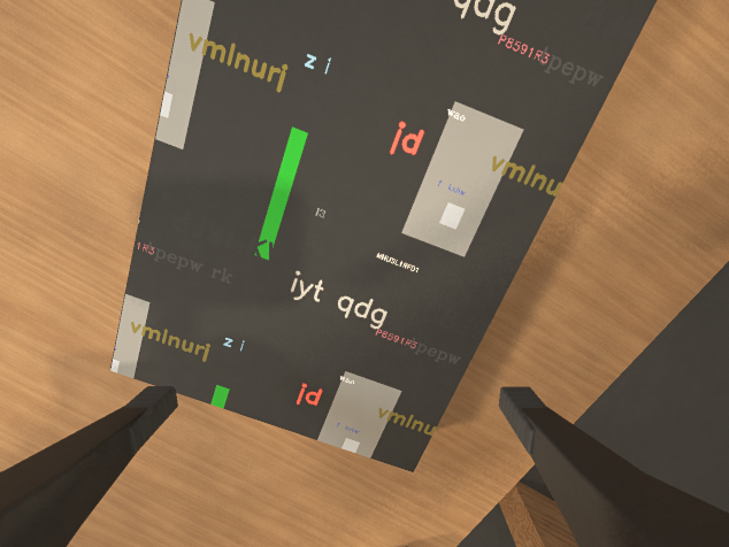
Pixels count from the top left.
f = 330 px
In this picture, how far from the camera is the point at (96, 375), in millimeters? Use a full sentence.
The z-distance from the camera to the point at (96, 375) is 174 mm.
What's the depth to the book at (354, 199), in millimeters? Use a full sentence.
Along the camera's viewing axis, the book at (354, 199) is 127 mm out.
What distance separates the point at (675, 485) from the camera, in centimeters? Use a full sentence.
From where the picture was taken, the point at (675, 485) is about 126.0 cm away.
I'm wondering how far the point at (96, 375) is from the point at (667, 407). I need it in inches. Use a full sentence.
Between the point at (667, 407) and the point at (96, 375), the distance is 64.5 in.
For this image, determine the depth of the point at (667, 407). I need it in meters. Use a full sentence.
The estimated depth of the point at (667, 407) from the camera is 1.176 m.
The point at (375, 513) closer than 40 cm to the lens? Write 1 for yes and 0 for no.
1
